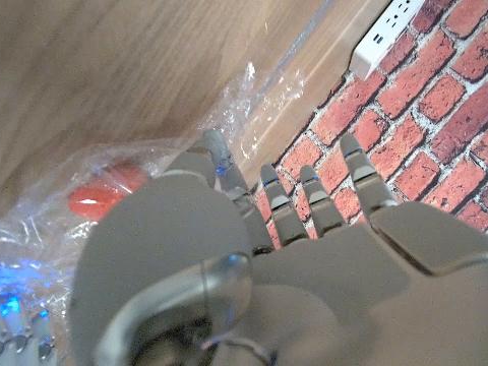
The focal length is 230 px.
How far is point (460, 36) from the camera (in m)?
0.465
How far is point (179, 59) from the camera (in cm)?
14.1
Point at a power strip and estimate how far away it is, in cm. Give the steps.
Pixel: (377, 41)
Opposite edges: (373, 25), (395, 42)
Size in pixels = sqrt((395 - 373)^2 + (42 - 25)^2) = 28 px
Real size: about 4.9 cm
Distance from the camera = focal length * real size / size in pixels = 230 * 4.9 / 28 = 40.2 cm
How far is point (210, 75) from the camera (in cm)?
17.2
